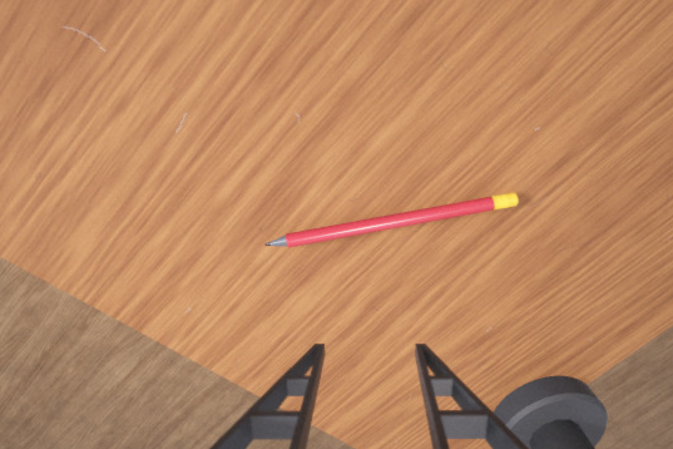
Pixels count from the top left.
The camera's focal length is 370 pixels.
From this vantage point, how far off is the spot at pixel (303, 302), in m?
0.233 meters
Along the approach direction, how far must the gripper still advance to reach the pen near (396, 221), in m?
0.100 meters
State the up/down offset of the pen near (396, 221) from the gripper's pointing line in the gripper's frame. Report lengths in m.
0.020 meters up
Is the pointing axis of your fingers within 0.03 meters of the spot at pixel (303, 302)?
no
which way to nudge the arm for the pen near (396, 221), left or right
right
